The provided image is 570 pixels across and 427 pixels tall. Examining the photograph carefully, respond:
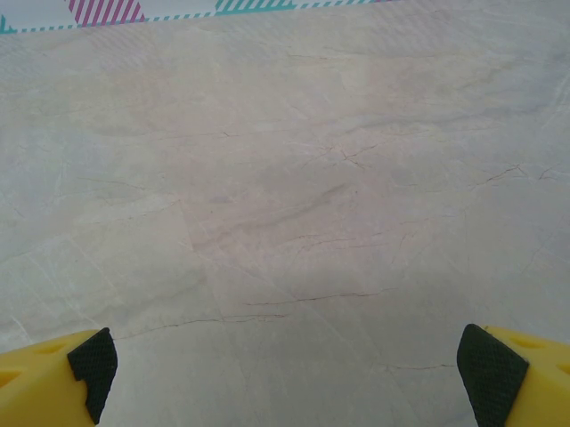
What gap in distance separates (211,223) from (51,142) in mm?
163

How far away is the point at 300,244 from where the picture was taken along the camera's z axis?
188 mm

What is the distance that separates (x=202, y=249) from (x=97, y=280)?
0.193ft

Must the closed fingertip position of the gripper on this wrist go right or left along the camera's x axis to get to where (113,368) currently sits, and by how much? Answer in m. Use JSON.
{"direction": "left", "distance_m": 0.046}

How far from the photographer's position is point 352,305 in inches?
6.49

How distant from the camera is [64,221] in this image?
21.7cm

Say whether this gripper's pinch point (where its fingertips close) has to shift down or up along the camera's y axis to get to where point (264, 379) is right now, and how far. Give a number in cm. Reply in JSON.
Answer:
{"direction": "down", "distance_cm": 3.6}

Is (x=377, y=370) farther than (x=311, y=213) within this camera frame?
No

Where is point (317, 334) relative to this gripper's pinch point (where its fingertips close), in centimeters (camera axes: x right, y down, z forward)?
(1.5, 1.9, 6.6)

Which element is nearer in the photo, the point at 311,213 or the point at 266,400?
the point at 266,400

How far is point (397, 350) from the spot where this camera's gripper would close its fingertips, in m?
0.079

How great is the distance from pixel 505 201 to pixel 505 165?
0.028 metres

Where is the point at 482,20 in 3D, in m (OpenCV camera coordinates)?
(0.178, -0.172, 0.307)

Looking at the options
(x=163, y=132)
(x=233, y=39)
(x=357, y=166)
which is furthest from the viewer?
(x=233, y=39)

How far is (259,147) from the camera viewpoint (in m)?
0.238

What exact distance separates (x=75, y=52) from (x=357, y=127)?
1.020 feet

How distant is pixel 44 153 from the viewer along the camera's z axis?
0.261 m

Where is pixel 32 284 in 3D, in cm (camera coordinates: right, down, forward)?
(-13.7, 3.8, 19.1)

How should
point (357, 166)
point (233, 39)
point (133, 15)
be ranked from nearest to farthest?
point (357, 166) → point (233, 39) → point (133, 15)

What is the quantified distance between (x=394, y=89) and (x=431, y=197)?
106 mm

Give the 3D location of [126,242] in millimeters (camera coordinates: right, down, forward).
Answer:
(-90, 16, 202)

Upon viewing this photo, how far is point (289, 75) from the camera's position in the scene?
0.287 m

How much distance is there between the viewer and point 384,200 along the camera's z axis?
0.655 feet

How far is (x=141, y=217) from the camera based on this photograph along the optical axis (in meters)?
0.212

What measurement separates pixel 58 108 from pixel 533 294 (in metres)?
0.358

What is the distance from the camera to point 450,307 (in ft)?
0.522

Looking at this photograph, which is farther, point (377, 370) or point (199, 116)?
point (199, 116)
